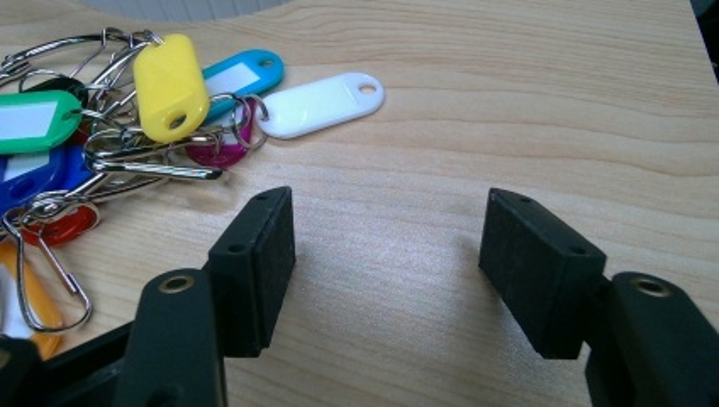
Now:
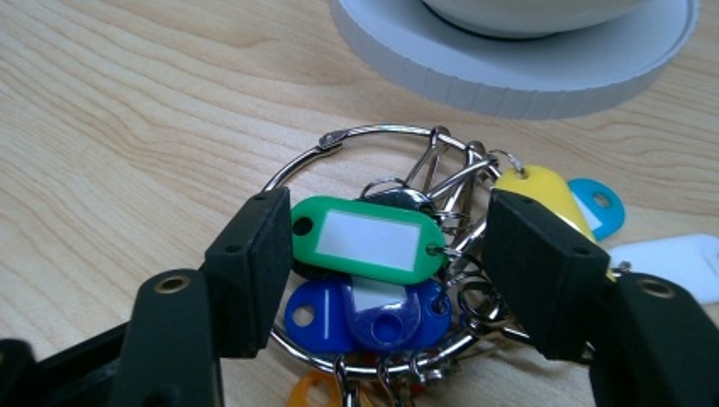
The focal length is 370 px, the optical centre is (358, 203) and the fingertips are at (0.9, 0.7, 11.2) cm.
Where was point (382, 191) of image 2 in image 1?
[38, 84]
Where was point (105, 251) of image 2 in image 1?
out of view
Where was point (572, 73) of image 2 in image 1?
out of view
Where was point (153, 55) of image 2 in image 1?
out of view
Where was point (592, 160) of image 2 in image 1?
[274, 38]
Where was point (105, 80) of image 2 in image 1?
out of view
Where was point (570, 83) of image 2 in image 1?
out of view
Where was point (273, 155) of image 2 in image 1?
out of view
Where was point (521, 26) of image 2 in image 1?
out of view
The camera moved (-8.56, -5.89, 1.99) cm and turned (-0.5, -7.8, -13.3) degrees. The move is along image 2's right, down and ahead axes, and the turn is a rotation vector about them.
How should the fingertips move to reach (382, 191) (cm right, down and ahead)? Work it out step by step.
In image 1: (38, 84)
Lens distortion: small
With the camera's turn undone = (38, 84) rotated by (0.5, 7.8, 13.3) degrees = (148, 33)
Shift in x = 148 − 382 = -234 px
Pixels from centre = 148 − 358 = -210 px
Depth = (focal length × move right − pixels from centre × move ahead) ÷ shift = (370 × (-8.56) − (-210) × 1.99) ÷ (-234) = (-3167.2 − (-417.9)) ÷ (-234) = -2749.3 ÷ (-234) = 11.7 cm
Right of the camera = (x − centre x) × depth ÷ focal length = (382 − 358) × 11.7 ÷ 370 = 0.8 cm
Down from the camera = (y − centre y) × depth ÷ focal length = (191 − 203) × 11.7 ÷ 370 = -0.4 cm
Offset = (right, down, depth) − fingertips = (0.8, -0.4, 11.7) − (0.9, 0.7, 11.2) = (-0.1, -1.1, 0.5) cm
If I closed now, would that point be between the fingertips? maybe
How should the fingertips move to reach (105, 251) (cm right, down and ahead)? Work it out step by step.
In image 1: out of view, so can't triangulate
Depth by eye ≈ 12.0 cm
Right of the camera = (x − centre x) × depth ÷ focal length = (105 − 358) × 12.0 ÷ 370 = -8.2 cm
Down from the camera = (y − centre y) × depth ÷ focal length = (251 − 203) × 12.0 ÷ 370 = 1.6 cm
Offset = (right, down, depth) − fingertips = (-8.2, 1.6, 12.0) − (0.9, 0.7, 11.2) = (-9.1, 0.9, 0.8) cm
If I closed now, would that point be between the fingertips? no
